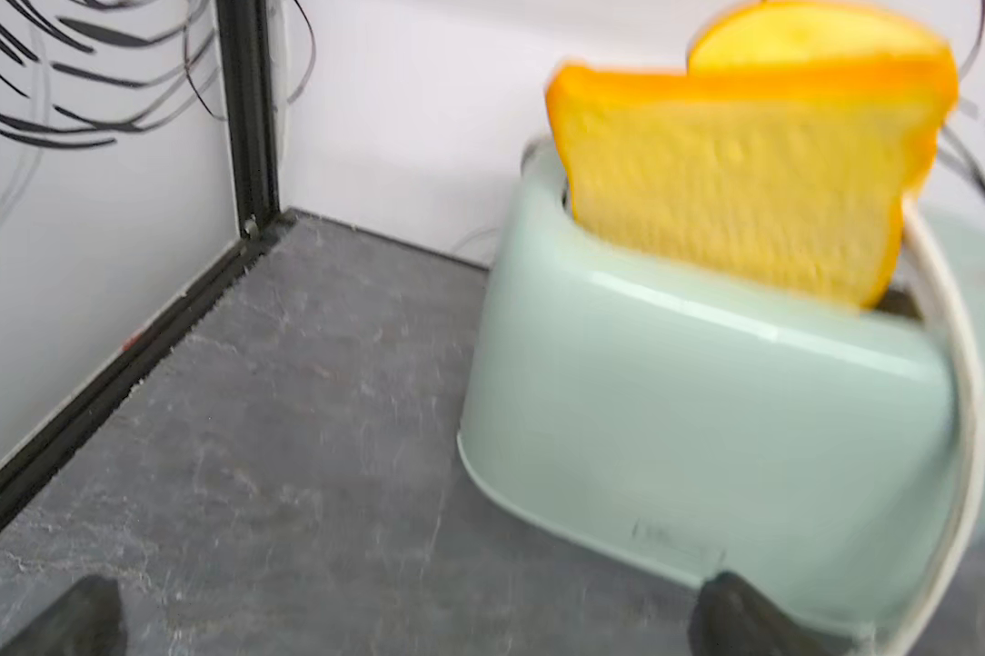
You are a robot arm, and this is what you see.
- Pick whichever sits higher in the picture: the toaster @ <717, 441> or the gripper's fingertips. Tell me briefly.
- In the picture, the toaster @ <717, 441> appears higher than the gripper's fingertips.
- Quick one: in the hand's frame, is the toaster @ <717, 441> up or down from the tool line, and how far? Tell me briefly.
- The gripper should go 8.3 centimeters down.
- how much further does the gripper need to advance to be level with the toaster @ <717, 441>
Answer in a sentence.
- The forward distance from the fingertips along the gripper's pointing direction to the toaster @ <717, 441> is 12.3 centimeters.
